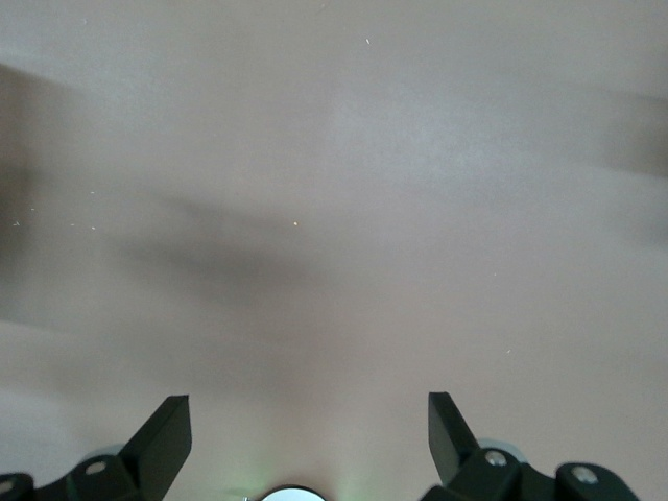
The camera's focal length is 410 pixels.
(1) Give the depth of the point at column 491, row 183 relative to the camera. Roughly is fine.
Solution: About 58 cm
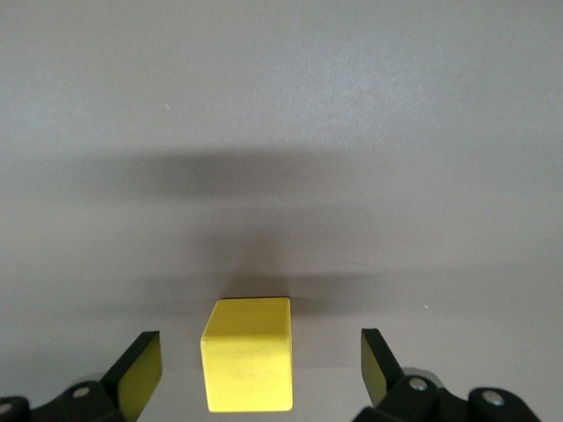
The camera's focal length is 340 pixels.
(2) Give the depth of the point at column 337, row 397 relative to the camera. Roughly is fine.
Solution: About 25 cm
